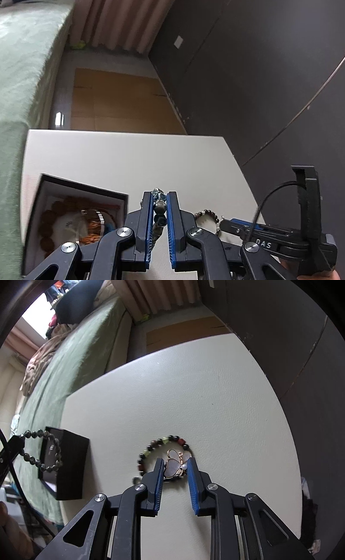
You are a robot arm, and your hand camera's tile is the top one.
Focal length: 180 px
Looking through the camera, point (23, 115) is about 24.4 centimetres away.
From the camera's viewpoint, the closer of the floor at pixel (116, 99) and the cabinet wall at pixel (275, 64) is the cabinet wall.
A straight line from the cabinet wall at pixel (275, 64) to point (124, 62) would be 118.4 centimetres long.
